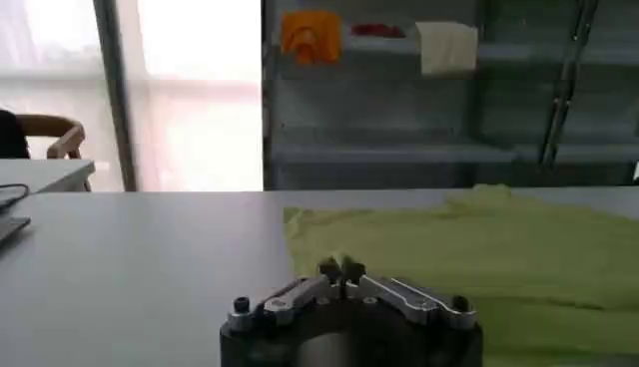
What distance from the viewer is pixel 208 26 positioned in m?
1.43

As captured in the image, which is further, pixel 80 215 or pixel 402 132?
pixel 402 132

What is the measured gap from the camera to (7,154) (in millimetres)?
1285

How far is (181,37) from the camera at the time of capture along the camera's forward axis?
4.766ft

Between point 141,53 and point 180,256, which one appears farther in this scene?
point 141,53

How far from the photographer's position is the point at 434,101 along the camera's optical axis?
147.2cm

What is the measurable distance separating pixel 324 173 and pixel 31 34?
1394 mm

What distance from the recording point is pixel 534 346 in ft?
0.84

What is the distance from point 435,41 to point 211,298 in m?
1.04

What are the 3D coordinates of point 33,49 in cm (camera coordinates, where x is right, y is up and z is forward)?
(-125.0, 60.2, 142.7)

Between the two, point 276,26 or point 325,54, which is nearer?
point 325,54

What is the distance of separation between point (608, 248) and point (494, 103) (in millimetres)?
1081

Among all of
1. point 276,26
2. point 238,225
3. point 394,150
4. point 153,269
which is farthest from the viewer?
point 276,26

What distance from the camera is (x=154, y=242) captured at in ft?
1.27

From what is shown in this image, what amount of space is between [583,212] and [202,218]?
1.938ft

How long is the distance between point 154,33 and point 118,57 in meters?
0.20

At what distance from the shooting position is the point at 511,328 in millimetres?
276

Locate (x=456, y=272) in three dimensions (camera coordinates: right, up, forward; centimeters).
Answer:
(14.6, -9.1, 35.2)

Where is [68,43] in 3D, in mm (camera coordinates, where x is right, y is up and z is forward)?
(-1107, 634, 1435)

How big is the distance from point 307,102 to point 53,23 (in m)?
1.14

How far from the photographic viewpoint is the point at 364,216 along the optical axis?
0.48m

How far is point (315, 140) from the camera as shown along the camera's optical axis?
1.25 metres

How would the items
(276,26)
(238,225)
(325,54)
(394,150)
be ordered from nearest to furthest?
(238,225)
(325,54)
(394,150)
(276,26)
